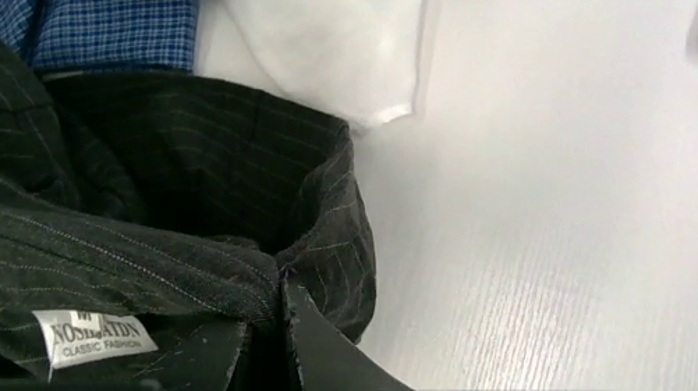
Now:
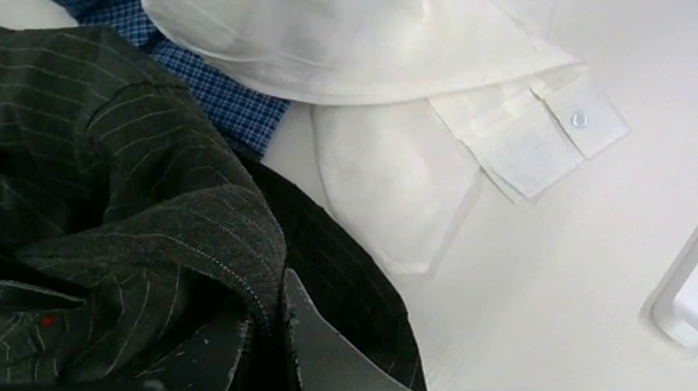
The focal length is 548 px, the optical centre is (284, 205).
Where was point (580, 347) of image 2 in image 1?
[625, 120]
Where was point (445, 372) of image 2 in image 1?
[476, 212]
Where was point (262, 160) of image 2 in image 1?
[193, 72]
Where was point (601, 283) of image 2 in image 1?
[622, 38]
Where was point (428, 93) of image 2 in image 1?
out of view
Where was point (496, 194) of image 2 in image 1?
out of view
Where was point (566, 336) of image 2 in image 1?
[603, 114]
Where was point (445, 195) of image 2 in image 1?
[397, 21]
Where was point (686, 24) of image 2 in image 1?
out of view
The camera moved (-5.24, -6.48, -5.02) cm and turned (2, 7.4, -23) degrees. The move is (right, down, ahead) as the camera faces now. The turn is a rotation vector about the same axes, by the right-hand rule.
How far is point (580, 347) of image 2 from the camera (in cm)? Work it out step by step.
In image 1: (625, 120)
Lens distortion: small
Without the rotation = (625, 120) rotated by (-2, -7.4, 23) degrees = (537, 261)
Parallax in y = 261 - 347 = -86 px
Pixels from centre = 261 - 205 = 56 px
Depth = (focal length · move down - pixels from centre · move ahead) / parallax = (548 · (-6.48) - 56 · (-5.02)) / (-86) = (-3551.04 - (-281.12)) / (-86) = -3269.92 / (-86) = 38.0 cm
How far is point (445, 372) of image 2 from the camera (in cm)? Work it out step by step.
In image 1: (476, 212)
Lens distortion: small
Without the rotation = (476, 212) rotated by (-2, -7.4, 23) degrees = (381, 289)
Parallax in y = 289 - 372 = -83 px
Pixels from centre = 289 - 205 = 84 px
Depth = (focal length · move down - pixels from centre · move ahead) / parallax = (548 · (-6.48) - 84 · (-5.02)) / (-83) = (-3551.04 - (-421.68)) / (-83) = -3129.36 / (-83) = 37.7 cm
